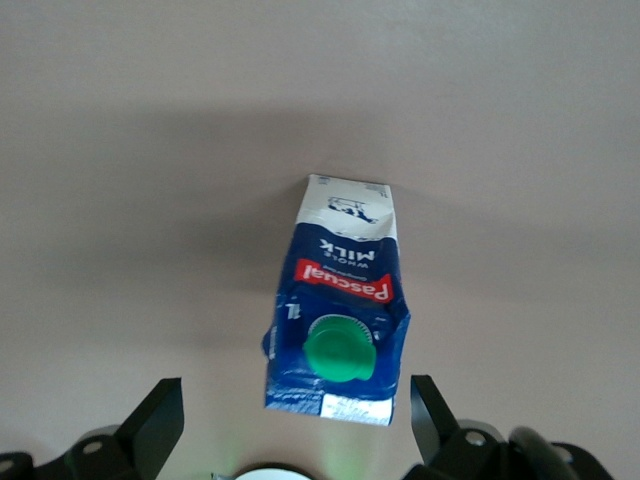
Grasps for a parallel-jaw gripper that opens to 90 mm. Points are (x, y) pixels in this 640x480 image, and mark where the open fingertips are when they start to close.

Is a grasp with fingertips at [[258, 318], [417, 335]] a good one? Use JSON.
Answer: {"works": true}

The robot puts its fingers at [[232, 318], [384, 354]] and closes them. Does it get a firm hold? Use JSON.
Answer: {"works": false, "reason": "finger_hits_object"}

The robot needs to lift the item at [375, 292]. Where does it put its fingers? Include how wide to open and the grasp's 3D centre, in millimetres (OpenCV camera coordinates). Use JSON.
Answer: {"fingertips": [[255, 323], [416, 346]], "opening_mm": 90, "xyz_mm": [8, 52, 214]}

